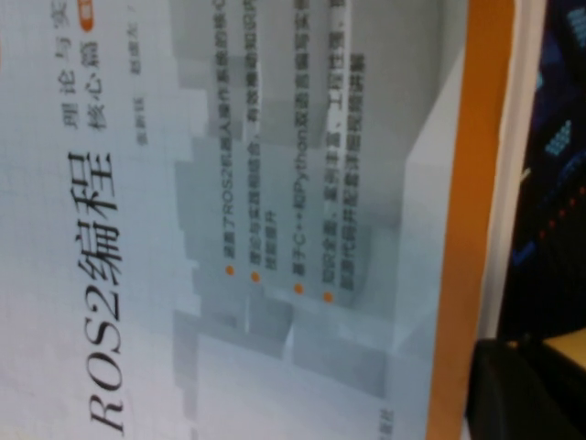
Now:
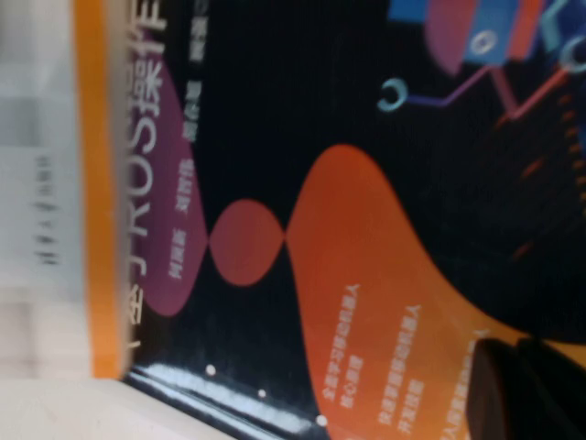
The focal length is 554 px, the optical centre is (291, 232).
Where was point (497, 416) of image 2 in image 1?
on the gripper
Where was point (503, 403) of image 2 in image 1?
on the gripper
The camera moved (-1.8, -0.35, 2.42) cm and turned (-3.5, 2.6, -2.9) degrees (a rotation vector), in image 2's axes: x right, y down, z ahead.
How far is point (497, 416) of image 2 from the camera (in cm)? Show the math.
Same point in image 1: it moves with the camera, so can't triangulate
Estimated depth ≈ 9.8 cm
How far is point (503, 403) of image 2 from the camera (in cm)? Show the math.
Same point in image 1: it moves with the camera, so can't triangulate
Estimated depth ≈ 9.4 cm
